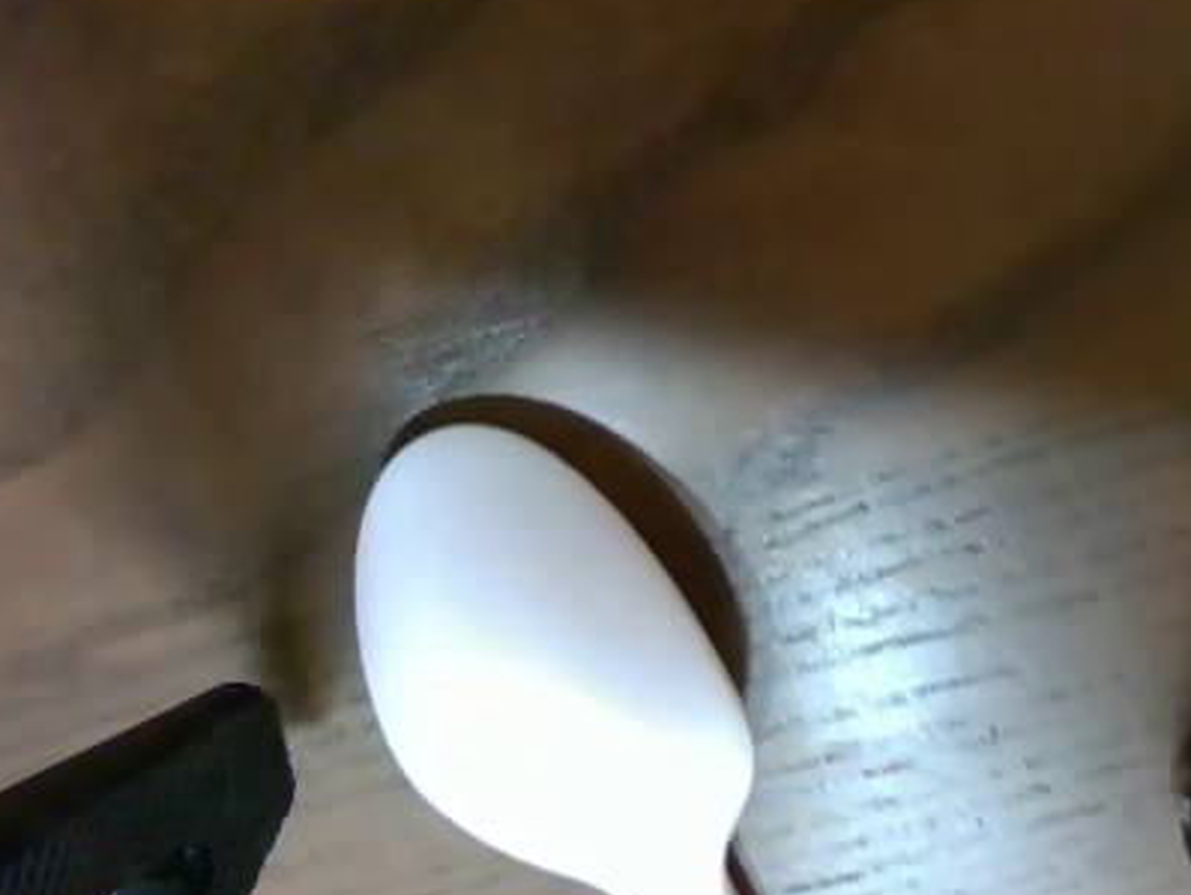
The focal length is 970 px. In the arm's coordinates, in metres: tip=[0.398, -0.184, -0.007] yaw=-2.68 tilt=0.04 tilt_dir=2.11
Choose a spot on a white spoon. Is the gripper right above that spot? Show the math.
White spoon: pixel (555, 669)
Where the gripper would land: (728, 774)
Gap right in the image: about -0.015 m
Gap up in the image: about 0.014 m
Image right, in the arm's axes = (cos(yaw), sin(yaw)) = (cos(-2.68), sin(-2.68)) = (-0.895, -0.445)
Image up, in the arm's axes = (-sin(yaw), cos(yaw)) = (0.445, -0.895)
Move = gap right * image right + gap up * image up = -0.015 * (-0.895, -0.445) + 0.014 * (0.445, -0.895) = (0.020, -0.006) m
Goal = tip + move = (0.398, -0.184) + (0.020, -0.006) = (0.418, -0.190) m
Length of the move = sqrt(0.020^2 + (-0.006)^2) = 0.021 m
Lined up (within 0.02 m)? 0.021 >= 0.02, so no
